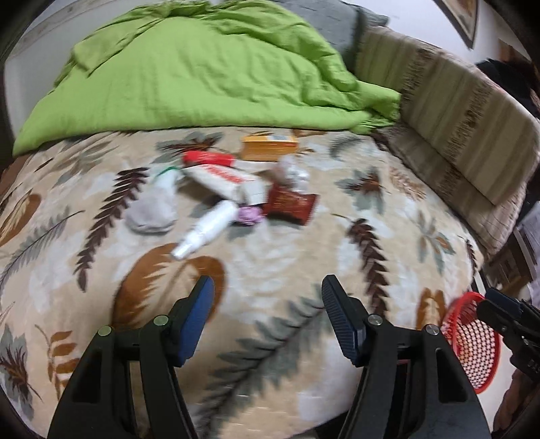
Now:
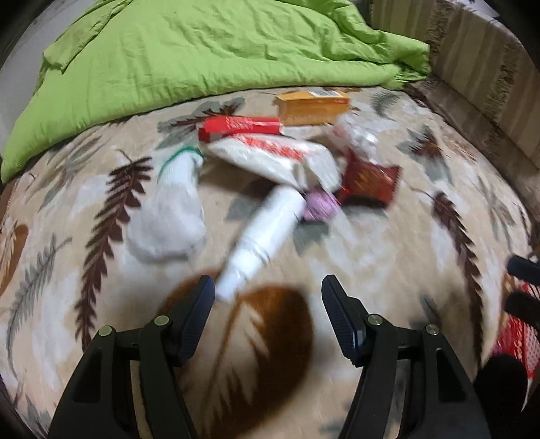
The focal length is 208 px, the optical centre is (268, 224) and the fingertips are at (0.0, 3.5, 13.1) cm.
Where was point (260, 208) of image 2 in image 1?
[210, 212]
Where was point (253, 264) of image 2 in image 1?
[198, 242]
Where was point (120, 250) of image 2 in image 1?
[118, 223]
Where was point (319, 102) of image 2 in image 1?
[272, 144]
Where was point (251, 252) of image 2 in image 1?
[198, 234]
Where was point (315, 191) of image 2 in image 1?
[247, 206]
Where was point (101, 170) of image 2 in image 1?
[111, 169]
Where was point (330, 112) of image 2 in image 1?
[281, 152]
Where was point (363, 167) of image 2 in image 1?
[282, 193]
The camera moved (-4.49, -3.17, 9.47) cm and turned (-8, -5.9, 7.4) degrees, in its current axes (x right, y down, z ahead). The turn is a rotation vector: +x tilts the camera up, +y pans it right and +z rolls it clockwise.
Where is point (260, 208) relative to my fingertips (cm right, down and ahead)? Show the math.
Same point in image 1: (210, 212)
Lens distortion: too large to triangulate
Estimated depth ≈ 15.7 cm
Right of the camera = (x - centre x) · depth / focal length = (260 - 268) · 15.7 / 208 = -0.6 cm
Down from the camera = (y - centre y) · depth / focal length = (208 - 224) · 15.7 / 208 = -1.2 cm
Offset = (right, down, depth) - fingertips = (-0.6, -1.2, 15.7) - (0.0, 3.5, 13.1) = (-0.6, -4.7, 2.6) cm
Between the fingers? no
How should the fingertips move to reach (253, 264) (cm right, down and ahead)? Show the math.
Same point in image 1: (198, 242)
Lens distortion: small
With the camera's turn undone = (198, 242) rotated by (8, 5.9, -7.4) degrees = (222, 220)
Parallax in y = 220 - 264 = -44 px
Pixels from centre = 220 - 224 = -4 px
Depth = (focal length · move down - pixels from centre · move ahead) / parallax = (208 · (-3.17) - (-4) · 9.47) / (-44) = (-659.36 - (-37.88)) / (-44) = -621.48 / (-44) = 14.1 cm
Right of the camera = (x - centre x) · depth / focal length = (253 - 268) · 14.1 / 208 = -1.0 cm
Down from the camera = (y - centre y) · depth / focal length = (264 - 224) · 14.1 / 208 = 2.7 cm
Offset = (right, down, depth) - fingertips = (-1.0, 2.7, 14.1) - (0.0, 3.5, 13.1) = (-1.0, -0.8, 1.0) cm
Between the fingers? maybe
